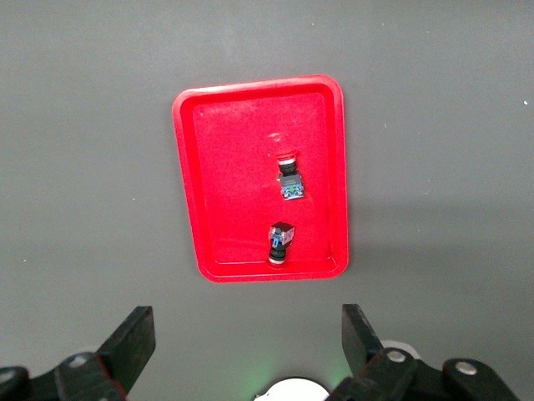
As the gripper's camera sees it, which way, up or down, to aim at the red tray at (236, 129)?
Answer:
up
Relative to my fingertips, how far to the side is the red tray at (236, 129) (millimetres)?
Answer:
45 to the left
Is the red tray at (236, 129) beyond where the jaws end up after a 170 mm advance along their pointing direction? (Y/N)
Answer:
Y
